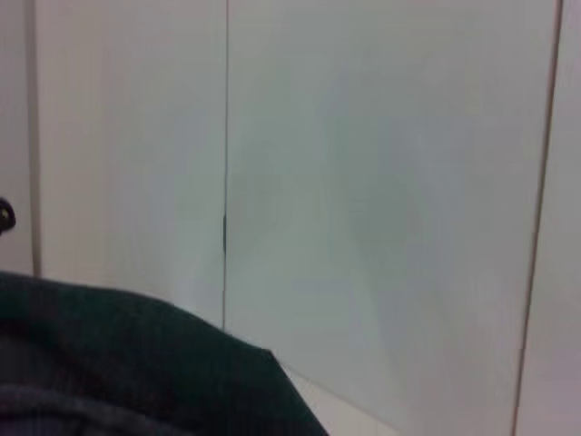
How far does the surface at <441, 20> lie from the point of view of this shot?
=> Maybe 39.8 centimetres.
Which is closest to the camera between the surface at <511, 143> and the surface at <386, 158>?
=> Looks like the surface at <511, 143>.
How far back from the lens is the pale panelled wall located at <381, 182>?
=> It's roughly 45.3 centimetres from the lens.
